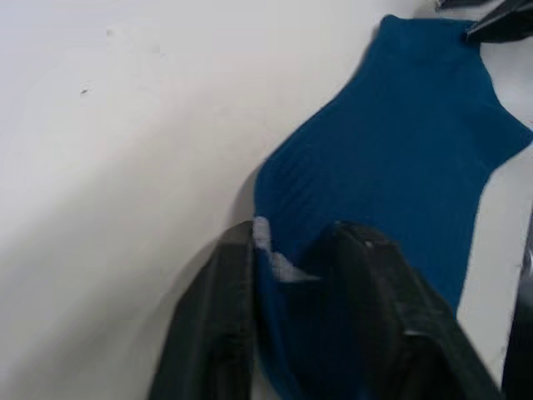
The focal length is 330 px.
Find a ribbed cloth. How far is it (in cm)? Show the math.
Pixel: (398, 157)
Endpoints: (288, 137), (462, 281)
Span in the image = √((462 − 288)² + (281 − 137)²) = 226 px
Real span ≈ 8.1 cm
Distance = focal length × real span / span in the image = 330 × 8.1 / 226 = 11.8 cm
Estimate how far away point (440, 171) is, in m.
0.13
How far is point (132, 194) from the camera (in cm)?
9.5
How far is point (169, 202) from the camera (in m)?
0.10
